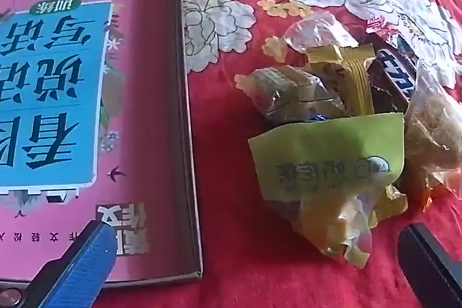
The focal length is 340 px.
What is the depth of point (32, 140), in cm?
18.7
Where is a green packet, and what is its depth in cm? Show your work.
Position in the image: (301, 161)
Opposite edges: (256, 167), (403, 149)
Size in the image = √((403 − 256)² + (167 − 149)²) = 148 px
Real size ≈ 7.6 cm
Depth = focal length × real size / size in the image = 340 × 7.6 / 148 = 17.5 cm
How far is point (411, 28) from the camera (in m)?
0.293
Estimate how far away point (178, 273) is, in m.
0.167
